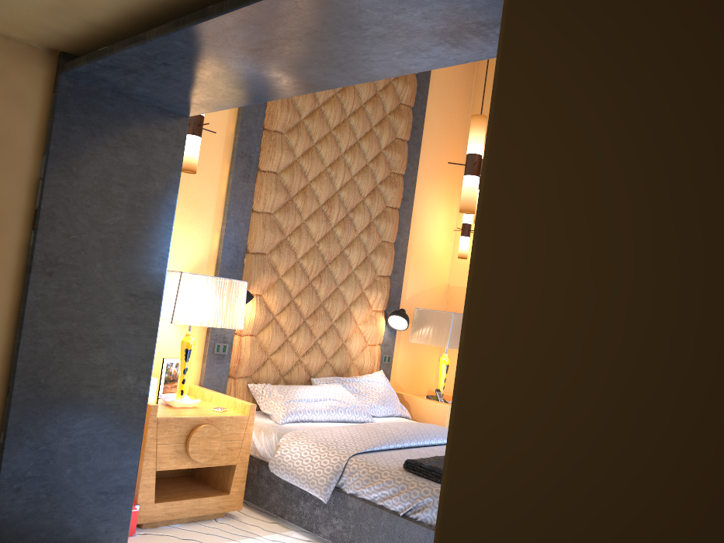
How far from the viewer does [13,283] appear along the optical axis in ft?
8.65

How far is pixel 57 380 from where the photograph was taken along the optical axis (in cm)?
274

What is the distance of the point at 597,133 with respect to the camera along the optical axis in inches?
18.8

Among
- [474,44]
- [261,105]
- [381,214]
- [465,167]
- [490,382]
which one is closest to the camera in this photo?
[490,382]

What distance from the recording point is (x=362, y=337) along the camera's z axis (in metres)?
5.63

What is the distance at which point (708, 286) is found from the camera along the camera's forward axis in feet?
1.36

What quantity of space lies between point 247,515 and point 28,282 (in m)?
2.20

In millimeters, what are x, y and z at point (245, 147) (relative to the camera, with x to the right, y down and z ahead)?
(-804, -854, 4755)

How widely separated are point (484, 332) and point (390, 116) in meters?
5.40

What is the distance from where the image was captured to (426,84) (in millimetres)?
6082

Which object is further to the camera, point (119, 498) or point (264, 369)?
point (264, 369)

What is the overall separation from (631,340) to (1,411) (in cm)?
273

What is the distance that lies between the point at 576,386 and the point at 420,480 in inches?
126

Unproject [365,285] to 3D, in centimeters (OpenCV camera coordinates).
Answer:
(3, 12, 564)

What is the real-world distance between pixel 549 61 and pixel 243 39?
1717 mm

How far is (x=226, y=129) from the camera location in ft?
15.4

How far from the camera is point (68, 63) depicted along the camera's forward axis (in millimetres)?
2624

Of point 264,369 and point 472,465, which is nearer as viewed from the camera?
point 472,465

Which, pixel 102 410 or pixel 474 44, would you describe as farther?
pixel 102 410

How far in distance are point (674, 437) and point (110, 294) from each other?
2.76m

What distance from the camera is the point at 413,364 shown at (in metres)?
6.27

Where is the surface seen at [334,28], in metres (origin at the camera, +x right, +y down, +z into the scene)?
(-0.08, -0.67, 1.90)

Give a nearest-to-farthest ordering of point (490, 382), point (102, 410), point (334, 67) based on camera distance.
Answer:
point (490, 382)
point (334, 67)
point (102, 410)
